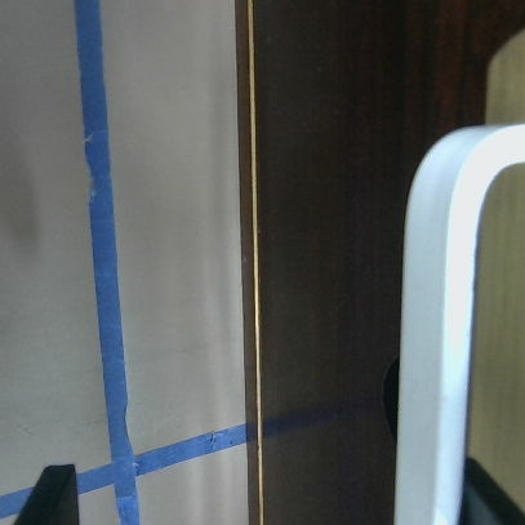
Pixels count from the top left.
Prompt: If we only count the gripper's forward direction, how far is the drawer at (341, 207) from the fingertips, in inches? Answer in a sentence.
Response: Ignoring sideways offset, the drawer at (341, 207) is ahead of the fingertips along the gripper's axis by 2.1 in.

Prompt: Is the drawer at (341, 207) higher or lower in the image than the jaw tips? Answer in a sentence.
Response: In the image, the drawer at (341, 207) appears higher than the jaw tips.

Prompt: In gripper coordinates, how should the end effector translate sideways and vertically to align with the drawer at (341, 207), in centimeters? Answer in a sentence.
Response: Aligning the claw with the drawer at (341, 207) in the gripper's own frame takes 3.2 cm right and 7.0 cm up.

